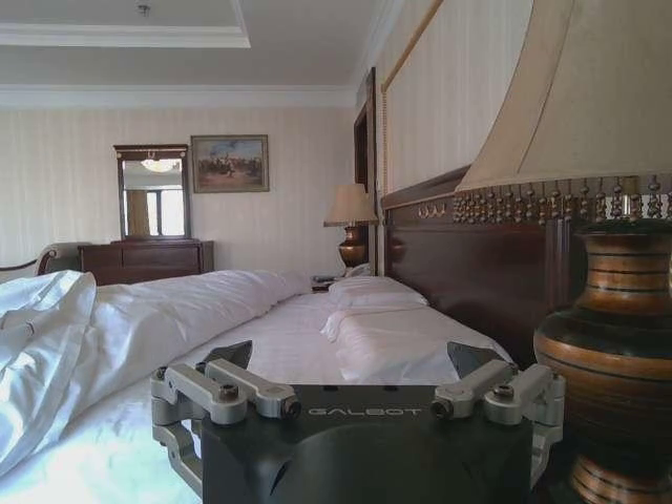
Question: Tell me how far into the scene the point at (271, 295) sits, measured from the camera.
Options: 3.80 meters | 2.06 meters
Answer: 2.06 meters

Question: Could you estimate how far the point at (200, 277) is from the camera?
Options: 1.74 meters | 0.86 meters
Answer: 1.74 meters

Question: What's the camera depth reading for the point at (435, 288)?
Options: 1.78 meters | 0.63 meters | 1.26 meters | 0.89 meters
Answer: 1.78 meters

